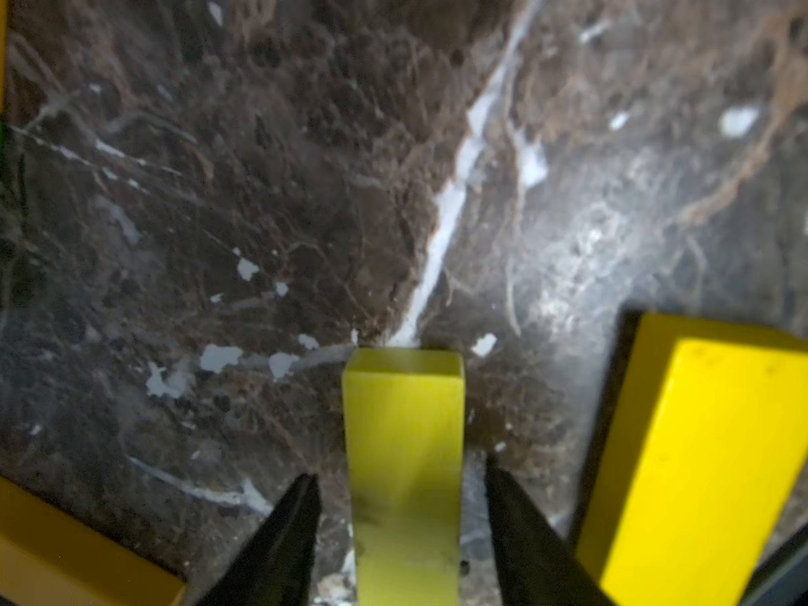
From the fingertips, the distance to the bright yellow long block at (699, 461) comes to 2.7 in.
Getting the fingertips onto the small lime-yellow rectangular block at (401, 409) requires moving 0.0 in to the right, 1.2 in up and 0.2 in back.
